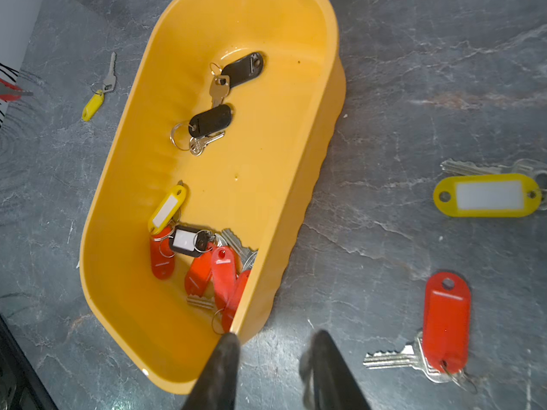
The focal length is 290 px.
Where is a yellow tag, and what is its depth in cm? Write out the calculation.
Position in the image: (98, 98)
Edge pixels: (83, 119), (102, 92)
Size in the image = √((102 − 83)² + (119 − 92)²) = 33 px
Physical size ≈ 4.4 cm
Distance from the camera = focal length × physical size ÷ size in the image = 290 × 4.4 ÷ 33 = 38.7 cm
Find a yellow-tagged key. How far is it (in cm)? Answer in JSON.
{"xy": [505, 195], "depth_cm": 15.6}
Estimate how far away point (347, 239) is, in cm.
19.6
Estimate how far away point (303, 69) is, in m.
0.23
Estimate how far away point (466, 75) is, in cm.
17.8
